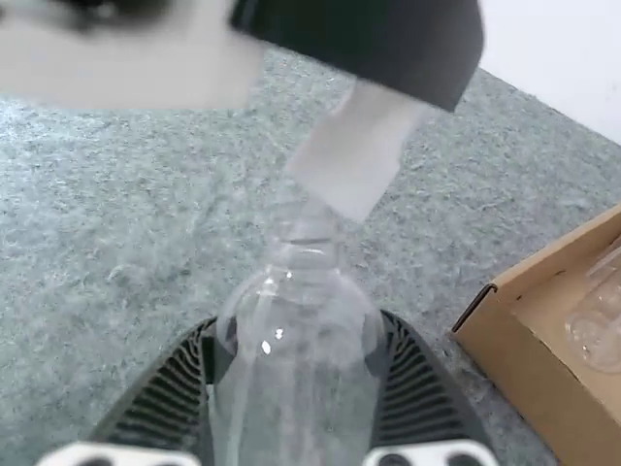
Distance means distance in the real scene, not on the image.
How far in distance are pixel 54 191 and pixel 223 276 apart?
4.58 inches

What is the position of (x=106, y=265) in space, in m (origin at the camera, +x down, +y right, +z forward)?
(0.017, -0.114, 0.236)

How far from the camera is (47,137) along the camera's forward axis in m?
0.286

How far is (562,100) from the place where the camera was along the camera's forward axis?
15.88 inches

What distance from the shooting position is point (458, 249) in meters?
0.278

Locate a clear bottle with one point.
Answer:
(292, 408)

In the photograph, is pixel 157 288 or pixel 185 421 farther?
pixel 157 288

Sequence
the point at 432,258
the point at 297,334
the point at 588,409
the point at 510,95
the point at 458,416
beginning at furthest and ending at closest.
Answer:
the point at 510,95 > the point at 432,258 > the point at 588,409 > the point at 297,334 > the point at 458,416

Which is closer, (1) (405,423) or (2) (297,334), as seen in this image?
(1) (405,423)

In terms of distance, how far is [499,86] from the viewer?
0.409 m

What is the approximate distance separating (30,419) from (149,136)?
0.598ft

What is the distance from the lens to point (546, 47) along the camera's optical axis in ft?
1.277

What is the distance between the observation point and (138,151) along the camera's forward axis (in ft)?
0.943

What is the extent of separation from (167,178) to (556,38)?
34.7 cm

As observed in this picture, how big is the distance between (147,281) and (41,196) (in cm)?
8.9

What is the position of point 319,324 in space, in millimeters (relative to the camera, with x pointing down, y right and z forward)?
(27, 0, 130)

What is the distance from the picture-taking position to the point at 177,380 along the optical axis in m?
0.097

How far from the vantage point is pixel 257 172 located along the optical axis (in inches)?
11.39
